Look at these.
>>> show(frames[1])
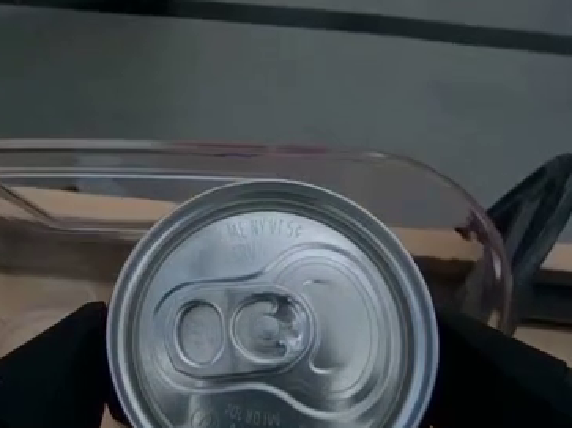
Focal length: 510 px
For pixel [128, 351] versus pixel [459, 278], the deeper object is pixel [459, 278].
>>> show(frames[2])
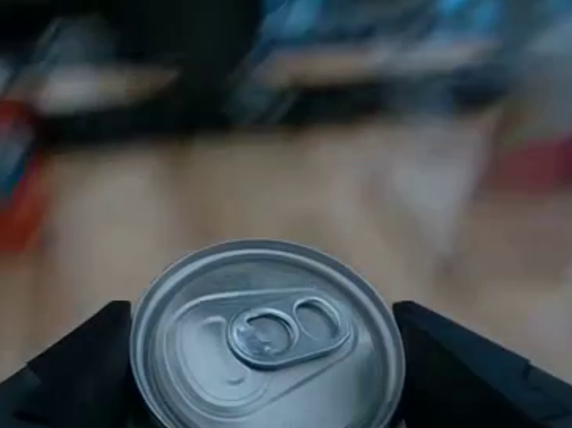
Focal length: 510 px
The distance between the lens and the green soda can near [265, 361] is 4.0 inches.
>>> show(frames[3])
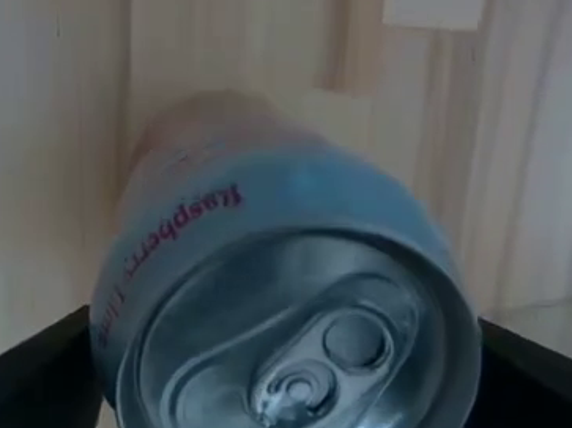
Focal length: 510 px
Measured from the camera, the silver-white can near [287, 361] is 3.1 inches away.
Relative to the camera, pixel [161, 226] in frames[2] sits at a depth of 15.9 inches.
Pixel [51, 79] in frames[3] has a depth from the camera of 6.7 inches.
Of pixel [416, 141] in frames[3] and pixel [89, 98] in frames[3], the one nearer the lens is pixel [89, 98] in frames[3].
